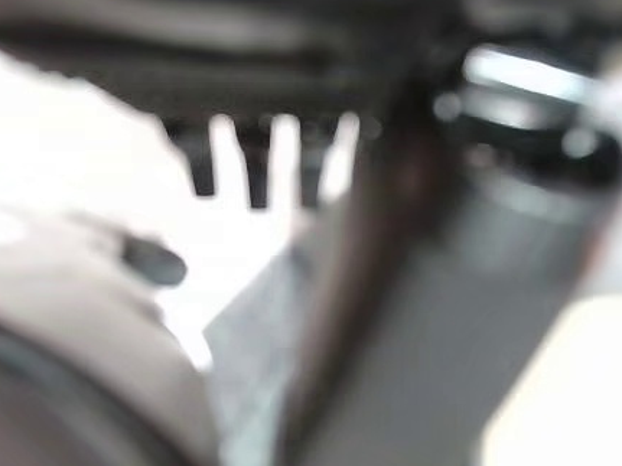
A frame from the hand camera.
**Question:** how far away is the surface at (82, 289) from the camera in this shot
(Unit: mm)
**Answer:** about 98 millimetres

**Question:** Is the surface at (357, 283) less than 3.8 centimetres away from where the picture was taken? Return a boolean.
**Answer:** false

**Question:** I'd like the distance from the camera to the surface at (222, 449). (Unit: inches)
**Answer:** about 3.8 inches

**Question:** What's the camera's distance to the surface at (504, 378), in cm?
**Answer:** about 6.9 centimetres

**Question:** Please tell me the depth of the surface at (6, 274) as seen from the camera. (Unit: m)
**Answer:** about 0.093 metres

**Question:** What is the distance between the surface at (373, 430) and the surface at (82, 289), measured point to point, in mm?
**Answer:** about 70 millimetres

